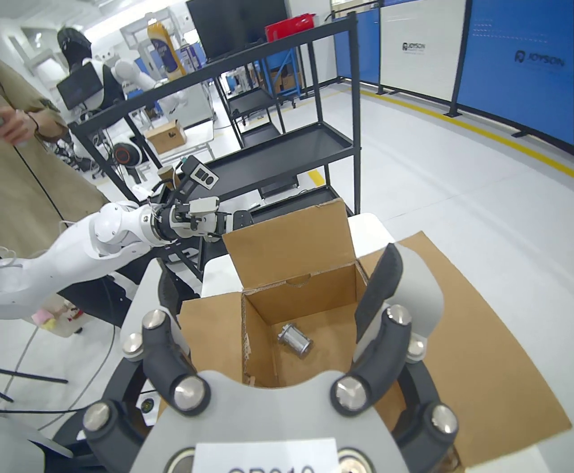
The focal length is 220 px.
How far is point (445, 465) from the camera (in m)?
0.204
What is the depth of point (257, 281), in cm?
40.1
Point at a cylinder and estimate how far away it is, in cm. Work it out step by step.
Pixel: (295, 340)
Edge pixels: (281, 329), (309, 350)
Apparent size = sqrt((309 - 281)**2 + (350 - 329)**2) = 35 px
Physical size ~ 7.0 cm
Depth = focal length * physical size / apparent size = 220 * 7.0 / 35 = 44.0 cm
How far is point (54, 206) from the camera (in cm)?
59.0
